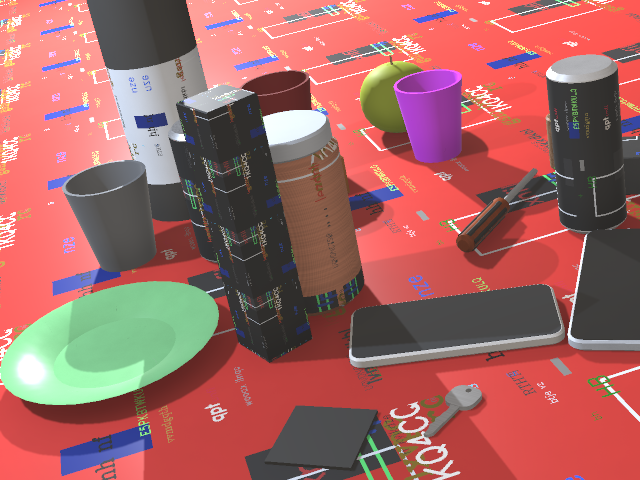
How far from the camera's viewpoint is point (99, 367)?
777 mm

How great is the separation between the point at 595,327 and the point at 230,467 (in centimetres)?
25.9

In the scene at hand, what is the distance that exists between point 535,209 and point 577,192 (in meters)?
0.077

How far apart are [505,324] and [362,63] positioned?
0.694 meters

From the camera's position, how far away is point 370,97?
1.068 m

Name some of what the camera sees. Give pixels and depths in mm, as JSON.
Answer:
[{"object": "jar", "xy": [315, 208], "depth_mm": 749}, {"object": "tile", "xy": [322, 437], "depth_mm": 652}]

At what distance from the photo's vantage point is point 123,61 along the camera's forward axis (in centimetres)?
93.4

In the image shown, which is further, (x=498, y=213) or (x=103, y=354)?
(x=498, y=213)

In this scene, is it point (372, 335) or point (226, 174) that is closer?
point (226, 174)

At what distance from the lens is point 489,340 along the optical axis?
2.307 ft

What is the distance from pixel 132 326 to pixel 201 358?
8.5 centimetres

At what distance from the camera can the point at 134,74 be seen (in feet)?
3.075

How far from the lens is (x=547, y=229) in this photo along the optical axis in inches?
33.32

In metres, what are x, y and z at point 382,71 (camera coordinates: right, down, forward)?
(0.065, -0.174, 1.069)

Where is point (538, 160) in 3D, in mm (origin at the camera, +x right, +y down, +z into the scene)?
(205, -75, 971)

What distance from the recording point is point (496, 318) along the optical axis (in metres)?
0.726

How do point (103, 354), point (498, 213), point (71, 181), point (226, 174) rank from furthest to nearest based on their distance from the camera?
point (71, 181)
point (498, 213)
point (103, 354)
point (226, 174)

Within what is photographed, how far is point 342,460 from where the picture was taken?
62.8 cm
